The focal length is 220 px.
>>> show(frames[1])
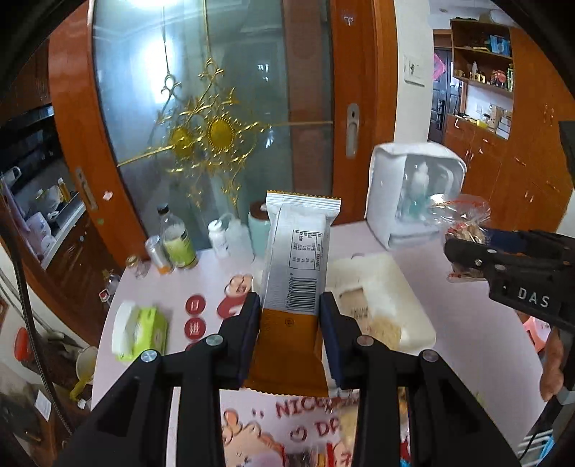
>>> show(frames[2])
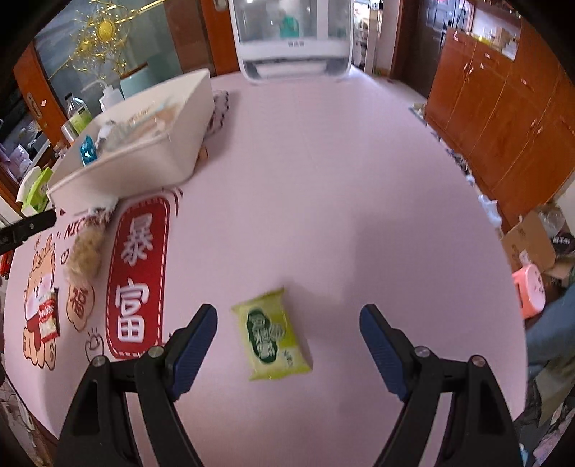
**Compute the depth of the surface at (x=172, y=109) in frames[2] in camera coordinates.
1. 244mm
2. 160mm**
1. 244mm

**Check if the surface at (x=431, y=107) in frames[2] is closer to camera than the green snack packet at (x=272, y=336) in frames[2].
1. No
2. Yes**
1. No

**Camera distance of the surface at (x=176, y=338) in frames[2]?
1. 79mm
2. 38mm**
1. 79mm

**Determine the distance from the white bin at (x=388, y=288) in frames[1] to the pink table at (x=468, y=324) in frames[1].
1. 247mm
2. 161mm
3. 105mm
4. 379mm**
1. 247mm

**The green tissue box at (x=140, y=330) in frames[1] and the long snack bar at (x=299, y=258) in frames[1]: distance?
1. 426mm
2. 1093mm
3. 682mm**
1. 426mm

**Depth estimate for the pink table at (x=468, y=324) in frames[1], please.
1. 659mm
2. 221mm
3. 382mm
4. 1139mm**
3. 382mm

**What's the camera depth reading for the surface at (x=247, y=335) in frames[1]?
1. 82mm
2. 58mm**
1. 82mm

